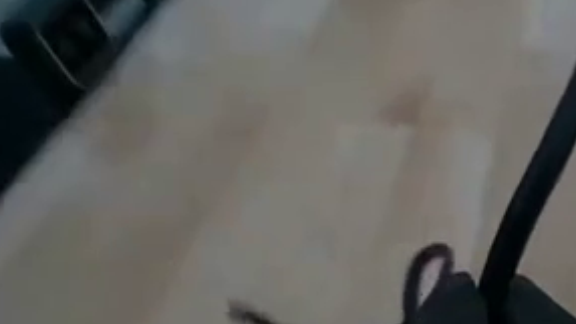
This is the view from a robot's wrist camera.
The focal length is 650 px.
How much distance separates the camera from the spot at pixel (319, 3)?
427 mm
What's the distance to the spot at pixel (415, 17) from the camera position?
391 mm
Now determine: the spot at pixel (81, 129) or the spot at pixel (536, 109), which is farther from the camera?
the spot at pixel (81, 129)
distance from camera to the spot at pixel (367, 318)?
256 mm
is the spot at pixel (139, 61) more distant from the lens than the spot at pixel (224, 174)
yes
